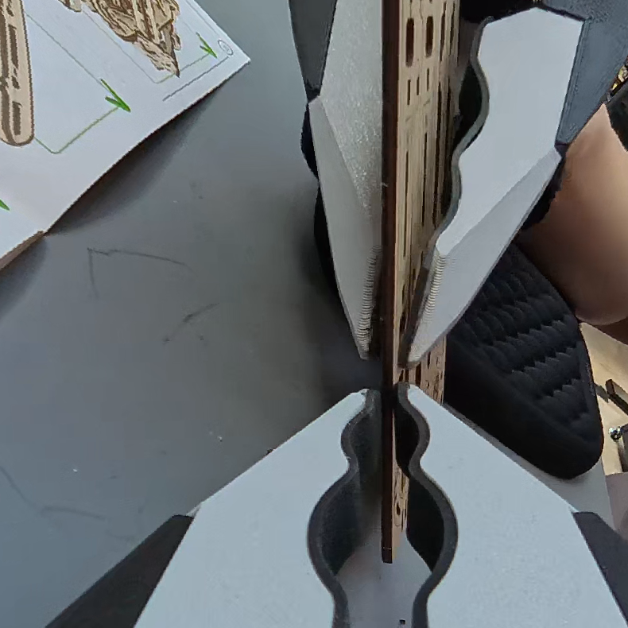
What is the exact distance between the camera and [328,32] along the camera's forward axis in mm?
180

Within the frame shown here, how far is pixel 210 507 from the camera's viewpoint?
0.315 ft

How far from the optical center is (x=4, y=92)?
0.183m

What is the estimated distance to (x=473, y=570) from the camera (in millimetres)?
78

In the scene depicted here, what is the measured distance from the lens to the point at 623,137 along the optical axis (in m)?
2.608
